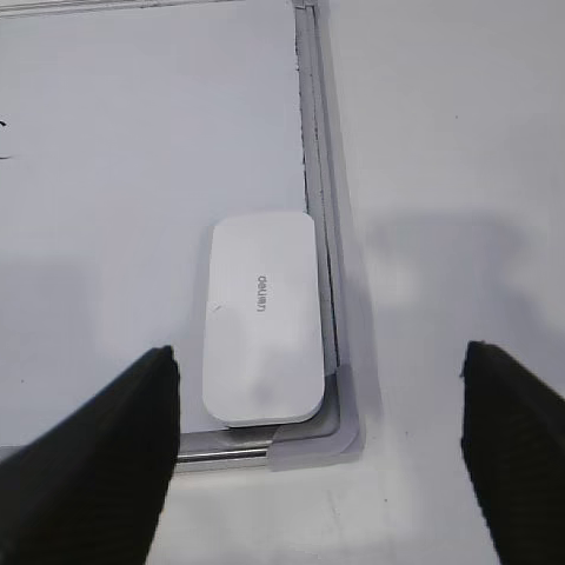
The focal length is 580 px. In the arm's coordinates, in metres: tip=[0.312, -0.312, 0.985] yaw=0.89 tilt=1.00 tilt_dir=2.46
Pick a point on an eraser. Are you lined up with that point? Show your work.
Eraser: pixel (265, 316)
Spot straight below the gripper: (313, 527)
Gap right in the picture ≈ -0.025 m
Gap up in the picture ≈ 0.097 m
Picture right, in the arm's axes = (cos(yaw), sin(yaw)) = (cos(0.89), sin(0.89)) = (0.629, 0.777)
Picture up, in the arm's axes = (-sin(yaw), cos(yaw)) = (-0.777, 0.629)
Move = gap right · picture right + gap up · picture up = -0.025 · (0.629, 0.777) + 0.097 · (-0.777, 0.629) = (-0.091, 0.042) m
Target = tip + move = (0.312, -0.312) + (-0.091, 0.042) = (0.221, -0.270) m
Distance to move = √((-0.091)² + 0.042²) = 0.100 m
Lined up (within 0.02 m)? 0.100 ≥ 0.02, so no
